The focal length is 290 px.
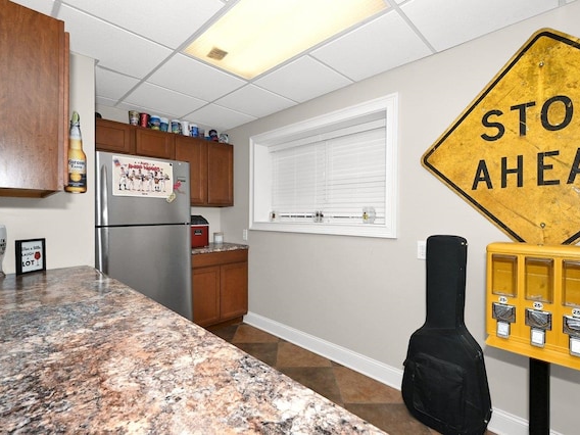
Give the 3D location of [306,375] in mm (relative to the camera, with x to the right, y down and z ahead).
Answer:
(140, 1307, 2378)

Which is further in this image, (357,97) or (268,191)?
(268,191)

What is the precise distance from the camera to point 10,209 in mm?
1780

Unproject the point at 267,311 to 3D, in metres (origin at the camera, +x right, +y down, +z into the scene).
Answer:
(-0.26, 1.07, 3.27)

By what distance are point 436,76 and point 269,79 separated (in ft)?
4.16

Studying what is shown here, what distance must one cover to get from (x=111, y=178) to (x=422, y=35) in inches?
98.1

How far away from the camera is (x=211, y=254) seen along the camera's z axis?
316cm

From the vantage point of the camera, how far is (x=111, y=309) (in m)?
1.07

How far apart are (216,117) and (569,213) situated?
3.14 m

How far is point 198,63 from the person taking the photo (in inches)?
84.5

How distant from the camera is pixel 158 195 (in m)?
2.66

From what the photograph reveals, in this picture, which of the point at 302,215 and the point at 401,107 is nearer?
the point at 401,107

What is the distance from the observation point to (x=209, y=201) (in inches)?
137

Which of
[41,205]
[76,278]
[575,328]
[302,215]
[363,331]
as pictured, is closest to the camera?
[575,328]

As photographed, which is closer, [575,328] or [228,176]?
[575,328]

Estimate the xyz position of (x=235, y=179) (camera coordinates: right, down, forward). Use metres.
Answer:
(-0.70, -0.49, 3.67)

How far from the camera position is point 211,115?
3.23m

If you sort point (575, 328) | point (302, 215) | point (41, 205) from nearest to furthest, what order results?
point (575, 328) < point (41, 205) < point (302, 215)

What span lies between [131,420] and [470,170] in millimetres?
2086

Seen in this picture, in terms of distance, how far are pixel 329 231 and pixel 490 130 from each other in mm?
1418

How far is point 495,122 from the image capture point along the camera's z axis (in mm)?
1753

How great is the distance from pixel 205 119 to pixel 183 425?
3352mm

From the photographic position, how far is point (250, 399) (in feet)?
1.80
